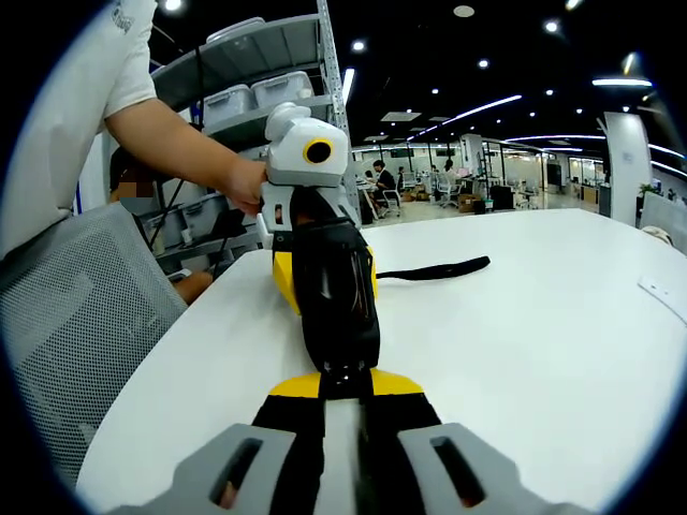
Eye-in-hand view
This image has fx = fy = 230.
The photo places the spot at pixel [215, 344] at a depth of 16.8 centimeters.
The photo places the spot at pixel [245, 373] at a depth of 13.4 centimeters.
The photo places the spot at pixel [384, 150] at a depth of 528.4 centimeters.
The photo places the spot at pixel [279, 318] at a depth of 20.0 centimeters.
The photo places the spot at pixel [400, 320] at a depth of 17.1 centimeters.
